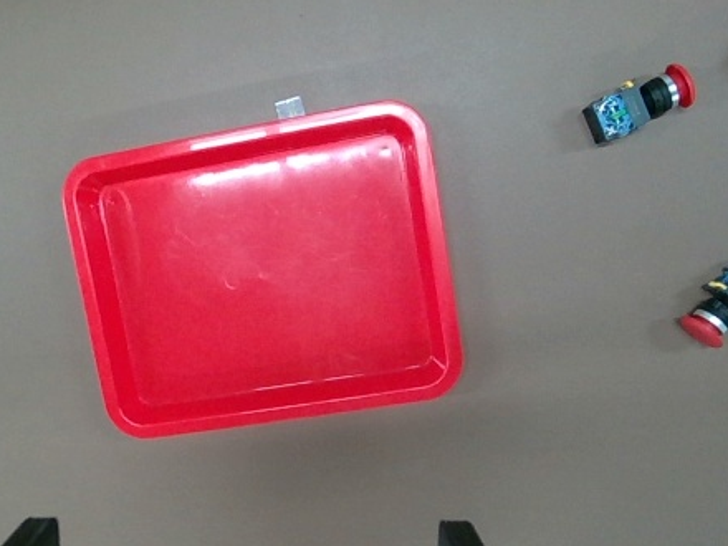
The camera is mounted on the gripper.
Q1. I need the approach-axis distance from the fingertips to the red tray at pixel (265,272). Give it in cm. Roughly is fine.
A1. Something like 44 cm.

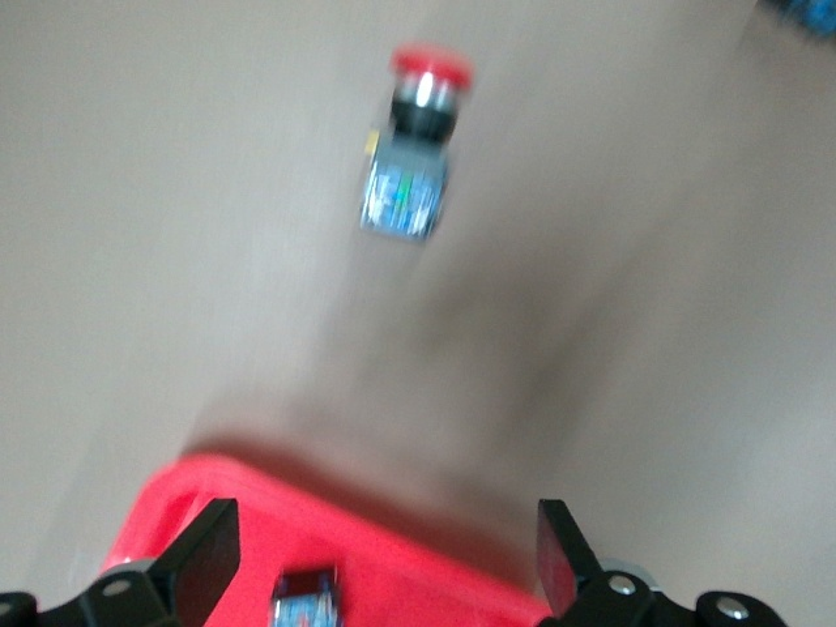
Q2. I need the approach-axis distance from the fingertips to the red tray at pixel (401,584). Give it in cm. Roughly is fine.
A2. Something like 12 cm.

